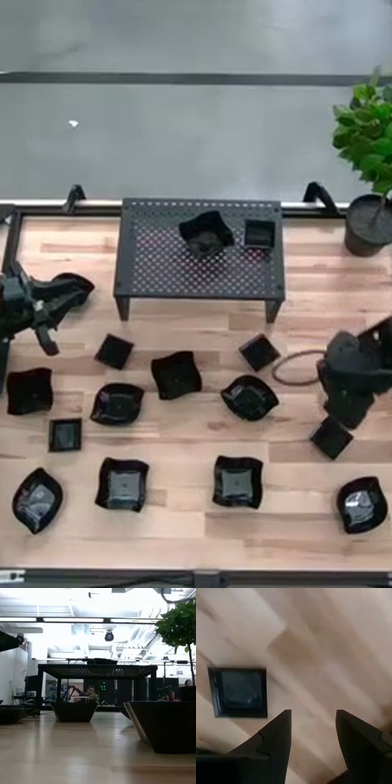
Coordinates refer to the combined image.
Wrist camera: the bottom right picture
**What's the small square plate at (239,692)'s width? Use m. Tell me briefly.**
I'd put it at 0.067 m.

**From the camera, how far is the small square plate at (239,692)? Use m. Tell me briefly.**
Somewhere near 0.216 m.

